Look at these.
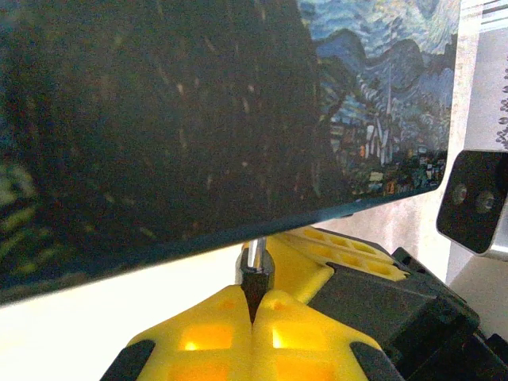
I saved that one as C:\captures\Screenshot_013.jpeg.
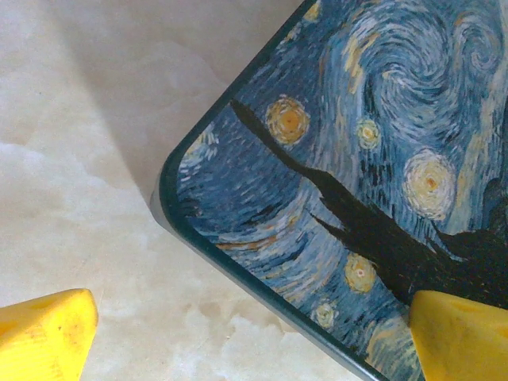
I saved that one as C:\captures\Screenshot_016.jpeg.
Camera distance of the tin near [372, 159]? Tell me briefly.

Roughly 9.3 cm.

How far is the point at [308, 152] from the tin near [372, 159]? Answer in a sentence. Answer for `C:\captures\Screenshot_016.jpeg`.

The distance is about 2.2 cm.

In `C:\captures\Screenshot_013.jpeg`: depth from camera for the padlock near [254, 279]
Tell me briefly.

Approximately 9.3 cm.

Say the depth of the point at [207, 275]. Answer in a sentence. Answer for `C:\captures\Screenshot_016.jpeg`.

It's roughly 14.6 cm from the lens.

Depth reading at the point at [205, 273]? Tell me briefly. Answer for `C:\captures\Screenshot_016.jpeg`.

Around 14.6 cm.

